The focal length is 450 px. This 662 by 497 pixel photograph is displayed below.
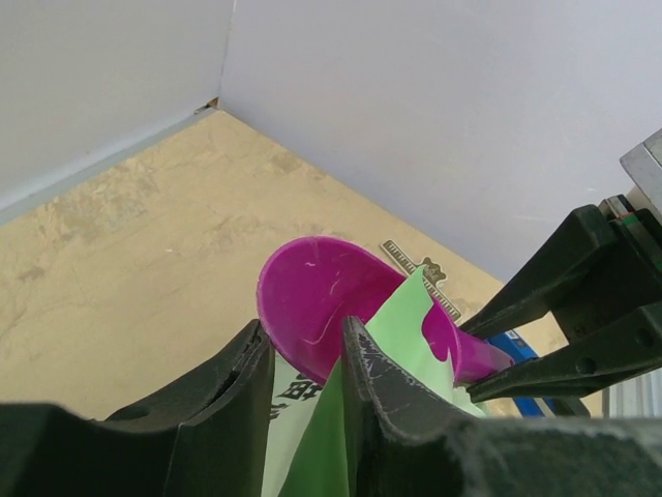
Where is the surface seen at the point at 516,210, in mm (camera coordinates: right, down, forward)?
(267, -54, 639)

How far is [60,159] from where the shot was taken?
1.733 ft

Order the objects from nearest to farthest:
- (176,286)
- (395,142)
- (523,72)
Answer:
(176,286)
(523,72)
(395,142)

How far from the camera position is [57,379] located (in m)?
0.39

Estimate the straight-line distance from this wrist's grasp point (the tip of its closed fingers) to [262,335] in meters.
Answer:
0.03

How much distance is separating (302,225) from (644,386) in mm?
532

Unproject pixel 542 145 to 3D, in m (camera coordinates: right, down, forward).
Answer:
(0.275, -0.134, 0.576)

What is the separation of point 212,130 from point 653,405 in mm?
745

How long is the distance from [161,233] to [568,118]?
0.52 m

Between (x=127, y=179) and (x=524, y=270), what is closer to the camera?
(x=524, y=270)

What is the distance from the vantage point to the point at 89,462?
38 millimetres

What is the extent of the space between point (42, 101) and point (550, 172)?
0.61m

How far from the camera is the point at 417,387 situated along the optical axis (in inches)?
3.44

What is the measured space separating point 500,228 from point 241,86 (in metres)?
0.47

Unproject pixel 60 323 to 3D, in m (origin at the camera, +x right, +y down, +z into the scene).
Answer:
(-0.258, 0.071, 0.418)

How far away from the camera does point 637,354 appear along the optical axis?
182 millimetres

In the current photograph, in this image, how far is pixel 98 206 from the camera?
0.52 meters

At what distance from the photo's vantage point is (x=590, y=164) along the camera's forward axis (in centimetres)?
56.2

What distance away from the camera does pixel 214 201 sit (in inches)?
23.33

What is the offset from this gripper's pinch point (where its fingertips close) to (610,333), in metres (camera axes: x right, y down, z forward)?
(0.130, 0.011, 0.044)

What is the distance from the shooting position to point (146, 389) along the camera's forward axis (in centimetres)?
40.5

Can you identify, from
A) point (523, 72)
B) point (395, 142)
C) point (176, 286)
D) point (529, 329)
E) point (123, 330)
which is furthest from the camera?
point (395, 142)

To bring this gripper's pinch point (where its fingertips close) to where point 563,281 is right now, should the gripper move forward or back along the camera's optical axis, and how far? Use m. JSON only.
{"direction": "forward", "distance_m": 0.064}

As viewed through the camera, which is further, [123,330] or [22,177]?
[22,177]

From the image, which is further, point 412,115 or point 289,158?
point 289,158

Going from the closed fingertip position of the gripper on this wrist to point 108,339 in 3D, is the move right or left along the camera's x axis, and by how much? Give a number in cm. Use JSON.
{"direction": "left", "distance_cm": 20.6}

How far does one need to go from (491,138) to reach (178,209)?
16.71 inches
